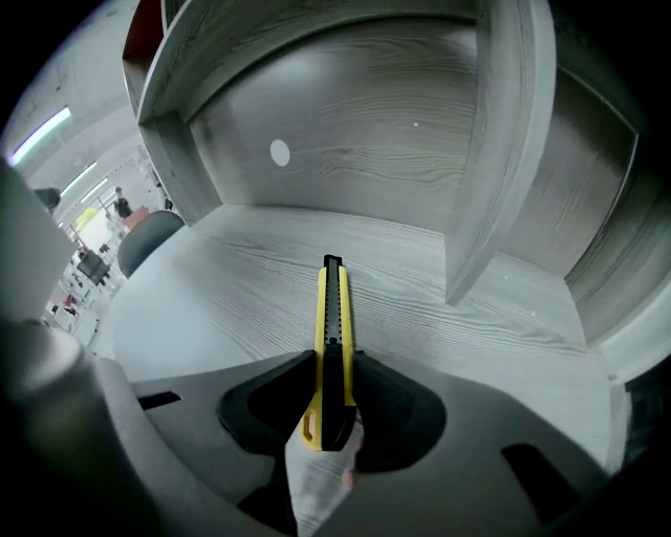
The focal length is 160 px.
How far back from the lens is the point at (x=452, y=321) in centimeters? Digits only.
12.8
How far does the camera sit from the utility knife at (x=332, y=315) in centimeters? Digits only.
12.5
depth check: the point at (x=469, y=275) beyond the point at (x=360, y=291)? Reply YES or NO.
NO
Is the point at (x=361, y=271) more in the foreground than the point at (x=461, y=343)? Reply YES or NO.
NO
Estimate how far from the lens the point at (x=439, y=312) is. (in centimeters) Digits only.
13.6
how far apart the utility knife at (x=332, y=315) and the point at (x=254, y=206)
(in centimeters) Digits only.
38.2
